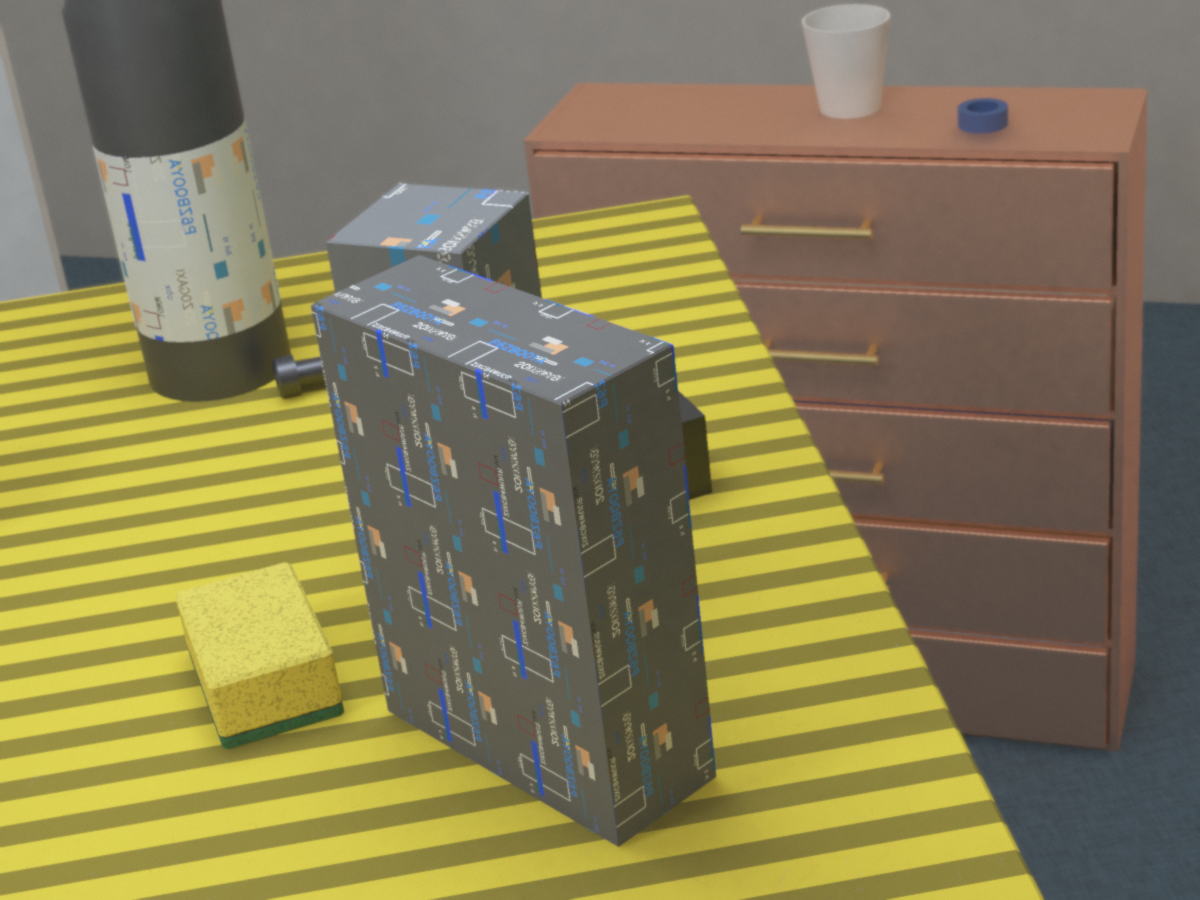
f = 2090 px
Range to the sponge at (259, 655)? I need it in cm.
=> 93.3
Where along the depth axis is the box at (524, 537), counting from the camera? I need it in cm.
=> 80.2
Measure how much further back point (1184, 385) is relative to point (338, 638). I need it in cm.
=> 208.9
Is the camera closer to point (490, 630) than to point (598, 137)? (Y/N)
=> Y
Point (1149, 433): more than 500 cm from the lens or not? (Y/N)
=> N
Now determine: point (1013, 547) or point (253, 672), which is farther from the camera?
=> point (1013, 547)
